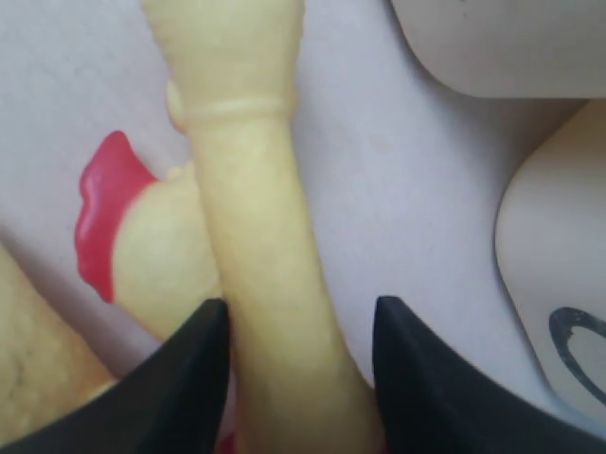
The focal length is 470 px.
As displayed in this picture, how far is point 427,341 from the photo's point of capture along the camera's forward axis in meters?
0.092

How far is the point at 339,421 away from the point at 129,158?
3.39 inches

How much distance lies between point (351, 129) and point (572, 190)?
90mm

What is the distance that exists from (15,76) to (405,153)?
13.4cm

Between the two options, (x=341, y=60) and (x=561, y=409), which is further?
(x=561, y=409)

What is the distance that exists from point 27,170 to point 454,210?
16.1cm

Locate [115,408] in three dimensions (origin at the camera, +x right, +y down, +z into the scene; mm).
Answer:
(-28, 30, 71)

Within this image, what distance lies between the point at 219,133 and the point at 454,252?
141 mm

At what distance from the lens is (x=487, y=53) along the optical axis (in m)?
0.148

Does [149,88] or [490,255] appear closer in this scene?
[149,88]

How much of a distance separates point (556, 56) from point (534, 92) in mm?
26

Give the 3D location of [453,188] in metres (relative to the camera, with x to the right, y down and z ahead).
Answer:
(0.065, -0.008, 0.202)

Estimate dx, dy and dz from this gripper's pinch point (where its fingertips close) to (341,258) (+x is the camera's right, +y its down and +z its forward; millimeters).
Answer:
(16, -12, 62)

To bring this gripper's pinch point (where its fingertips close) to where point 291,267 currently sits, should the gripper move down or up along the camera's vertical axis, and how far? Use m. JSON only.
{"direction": "up", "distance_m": 0.018}

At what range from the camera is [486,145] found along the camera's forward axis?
206mm

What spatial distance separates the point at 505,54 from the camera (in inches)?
5.62

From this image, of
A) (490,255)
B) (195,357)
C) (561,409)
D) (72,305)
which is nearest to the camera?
(195,357)

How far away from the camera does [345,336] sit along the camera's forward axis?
7.41 inches

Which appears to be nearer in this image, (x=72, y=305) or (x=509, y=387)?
(x=72, y=305)

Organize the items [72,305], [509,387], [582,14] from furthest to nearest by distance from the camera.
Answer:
[509,387] → [72,305] → [582,14]

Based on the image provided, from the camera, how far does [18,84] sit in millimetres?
127

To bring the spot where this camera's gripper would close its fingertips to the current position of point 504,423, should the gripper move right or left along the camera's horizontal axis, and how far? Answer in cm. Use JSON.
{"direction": "right", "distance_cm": 2.8}

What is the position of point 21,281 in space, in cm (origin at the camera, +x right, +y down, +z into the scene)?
(-6.8, 1.8, 11.4)

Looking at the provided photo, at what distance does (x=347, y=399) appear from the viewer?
0.106 m

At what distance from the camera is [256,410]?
0.108 metres

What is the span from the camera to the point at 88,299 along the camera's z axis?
0.143 meters

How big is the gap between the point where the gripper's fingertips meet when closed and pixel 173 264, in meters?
0.037
